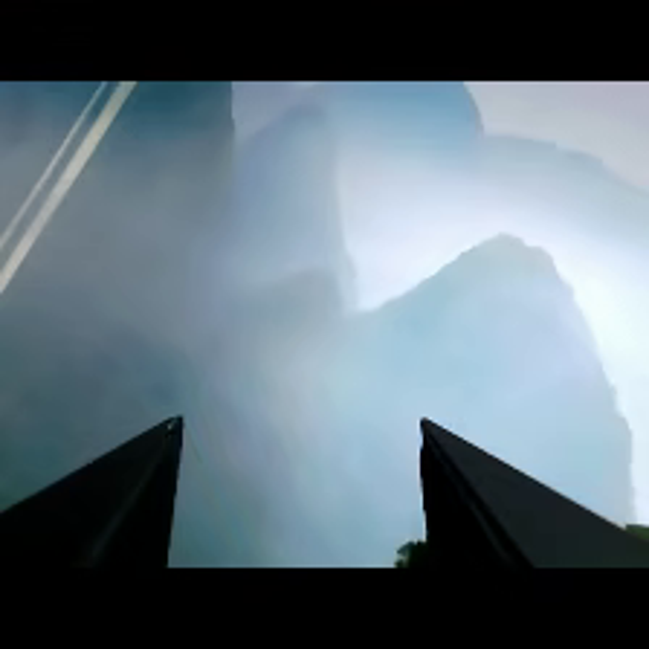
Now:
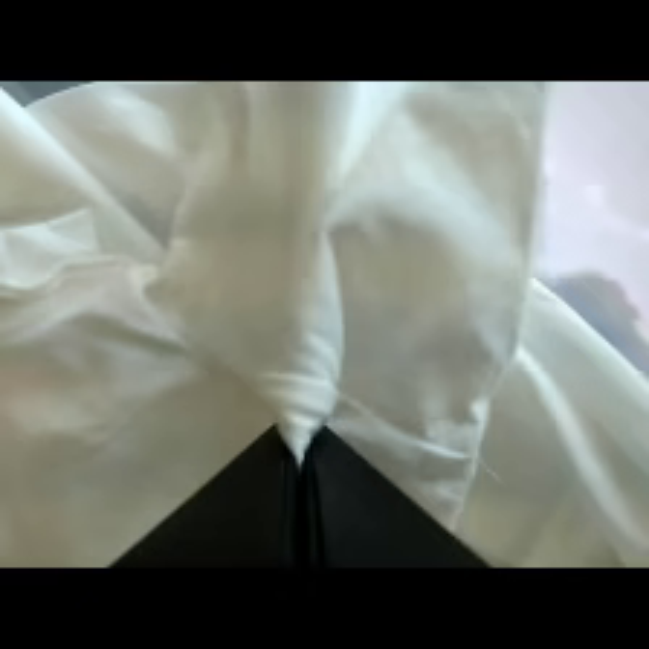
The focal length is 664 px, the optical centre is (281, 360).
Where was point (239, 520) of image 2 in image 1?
on the gripper
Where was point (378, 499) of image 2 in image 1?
on the gripper
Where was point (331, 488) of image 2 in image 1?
on the gripper
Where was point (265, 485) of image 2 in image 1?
on the gripper
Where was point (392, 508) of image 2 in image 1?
on the gripper
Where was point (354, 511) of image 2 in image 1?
on the gripper
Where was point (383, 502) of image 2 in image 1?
on the gripper
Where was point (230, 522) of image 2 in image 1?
on the gripper
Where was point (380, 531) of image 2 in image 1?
on the gripper
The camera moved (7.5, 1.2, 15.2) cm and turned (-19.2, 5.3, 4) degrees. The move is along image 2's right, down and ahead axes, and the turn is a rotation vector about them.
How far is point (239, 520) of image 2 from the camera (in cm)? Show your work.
Match in image 1: it moves with the camera, so can't triangulate
Depth: about 11.1 cm
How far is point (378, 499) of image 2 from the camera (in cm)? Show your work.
Match in image 1: it moves with the camera, so can't triangulate
Depth: about 11.9 cm
